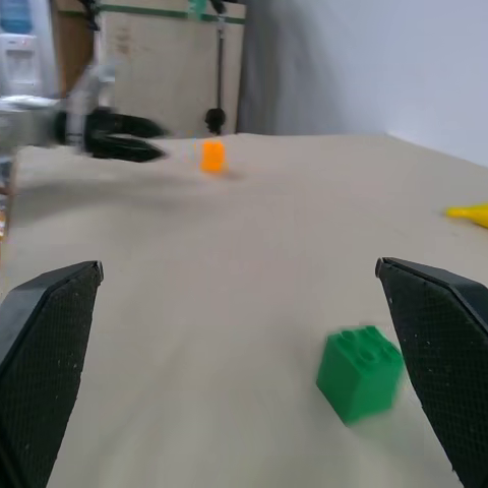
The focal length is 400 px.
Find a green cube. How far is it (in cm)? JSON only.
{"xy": [360, 371], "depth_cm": 20.0}
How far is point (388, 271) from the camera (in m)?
0.10
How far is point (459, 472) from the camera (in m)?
0.07
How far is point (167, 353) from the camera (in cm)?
26.3
